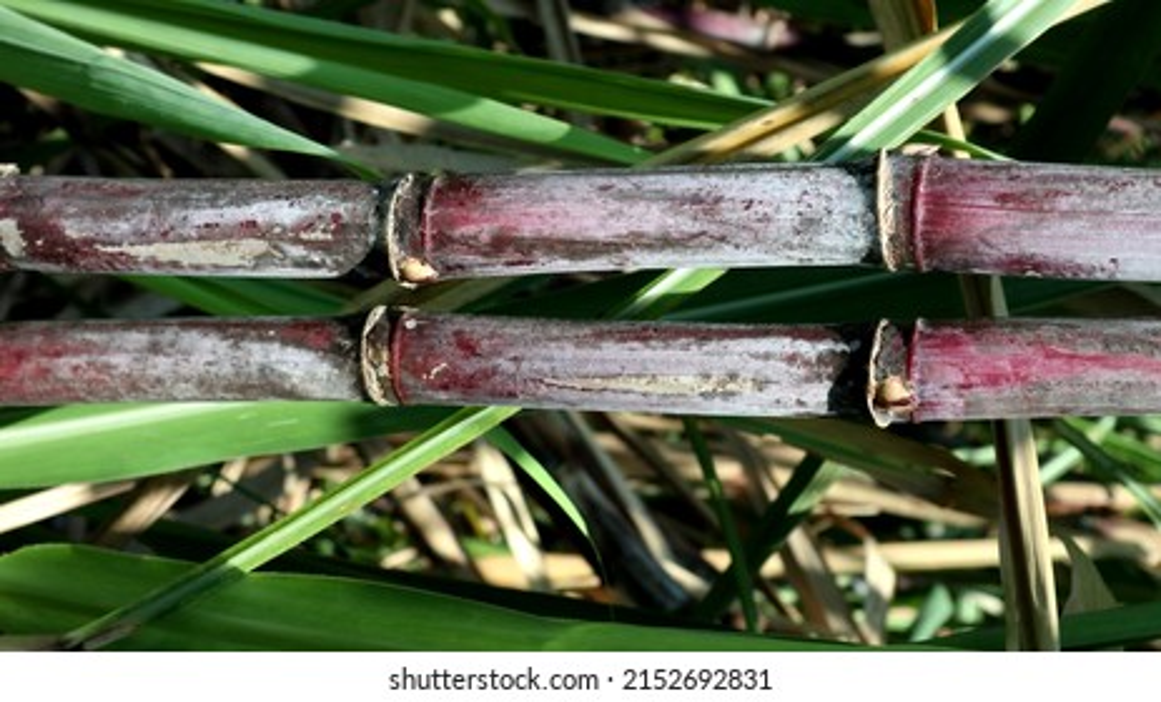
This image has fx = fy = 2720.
From one end to the other, the purple cane segment at (620, 367) is roughly 15 cm.
Measured along its longest side, the sugarcane node at (893, 209) is about 3 cm.
The camera sees the green grass blade at (294, 525) at a depth of 86 cm.
The z-distance from the camera to the purple cane segment at (620, 367) is 80 cm.
